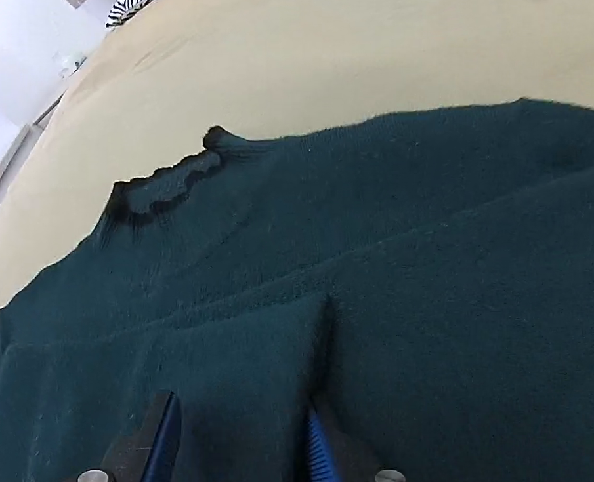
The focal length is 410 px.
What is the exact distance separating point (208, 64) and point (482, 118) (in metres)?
0.28

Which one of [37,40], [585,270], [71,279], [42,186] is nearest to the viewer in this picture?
[585,270]

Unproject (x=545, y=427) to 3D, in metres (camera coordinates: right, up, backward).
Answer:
(0.063, -0.041, -0.079)

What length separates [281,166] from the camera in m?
0.19

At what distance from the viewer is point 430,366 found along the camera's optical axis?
0.10 metres

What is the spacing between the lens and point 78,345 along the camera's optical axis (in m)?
0.18

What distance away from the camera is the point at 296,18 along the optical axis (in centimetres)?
31.8

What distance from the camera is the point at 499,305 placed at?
103mm

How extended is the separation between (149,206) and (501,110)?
0.631ft

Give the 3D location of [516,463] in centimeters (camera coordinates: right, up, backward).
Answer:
(5.5, -5.0, -7.8)

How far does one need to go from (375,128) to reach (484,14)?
0.412 feet

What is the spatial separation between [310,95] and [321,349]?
0.16m

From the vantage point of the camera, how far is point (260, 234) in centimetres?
17.4

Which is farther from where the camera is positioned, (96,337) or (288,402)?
(96,337)

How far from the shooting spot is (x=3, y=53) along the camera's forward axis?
1.62 metres

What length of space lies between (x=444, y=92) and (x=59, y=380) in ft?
0.78

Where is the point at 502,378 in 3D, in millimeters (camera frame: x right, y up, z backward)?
(54, -32, -92)

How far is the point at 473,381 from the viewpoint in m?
0.10

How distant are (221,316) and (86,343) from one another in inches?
3.27

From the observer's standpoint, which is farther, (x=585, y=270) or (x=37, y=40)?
(x=37, y=40)

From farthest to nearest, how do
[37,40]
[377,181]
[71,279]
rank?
[37,40] > [71,279] > [377,181]

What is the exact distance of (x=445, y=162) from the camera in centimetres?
14.2

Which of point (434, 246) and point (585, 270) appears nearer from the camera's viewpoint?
point (585, 270)
